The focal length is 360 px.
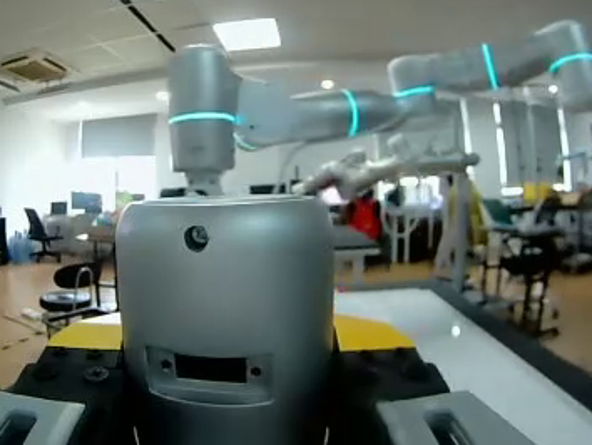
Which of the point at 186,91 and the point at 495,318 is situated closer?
the point at 186,91

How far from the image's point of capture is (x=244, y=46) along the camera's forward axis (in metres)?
3.41

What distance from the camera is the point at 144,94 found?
435.0 cm

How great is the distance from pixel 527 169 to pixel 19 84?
283.70 inches

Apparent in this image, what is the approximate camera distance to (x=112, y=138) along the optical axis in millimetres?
4928

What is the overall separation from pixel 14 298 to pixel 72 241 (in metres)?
2.28

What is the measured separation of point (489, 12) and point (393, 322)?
341.6 centimetres

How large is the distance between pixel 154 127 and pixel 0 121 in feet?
8.31

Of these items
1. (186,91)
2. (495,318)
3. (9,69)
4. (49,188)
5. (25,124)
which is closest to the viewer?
(186,91)

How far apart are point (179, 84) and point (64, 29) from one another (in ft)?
10.57

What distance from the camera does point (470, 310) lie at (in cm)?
61.6

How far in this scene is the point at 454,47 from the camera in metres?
3.51

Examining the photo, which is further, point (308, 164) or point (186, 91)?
point (308, 164)

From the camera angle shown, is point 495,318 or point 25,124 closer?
point 495,318

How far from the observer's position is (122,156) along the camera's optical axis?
4955mm

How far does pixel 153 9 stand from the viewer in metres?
2.46

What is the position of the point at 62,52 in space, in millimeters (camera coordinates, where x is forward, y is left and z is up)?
(2908, 2509, 1794)

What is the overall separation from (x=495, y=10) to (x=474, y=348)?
3.49m

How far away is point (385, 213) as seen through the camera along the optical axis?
4596 mm

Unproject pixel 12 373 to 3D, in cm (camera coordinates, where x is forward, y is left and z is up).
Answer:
(137.0, 148.4, -93.8)

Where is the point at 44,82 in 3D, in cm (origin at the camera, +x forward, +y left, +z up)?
(368.8, 343.3, 183.5)

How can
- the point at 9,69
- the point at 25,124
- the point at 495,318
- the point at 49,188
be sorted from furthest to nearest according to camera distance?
the point at 49,188 → the point at 25,124 → the point at 9,69 → the point at 495,318

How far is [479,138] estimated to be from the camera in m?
4.99
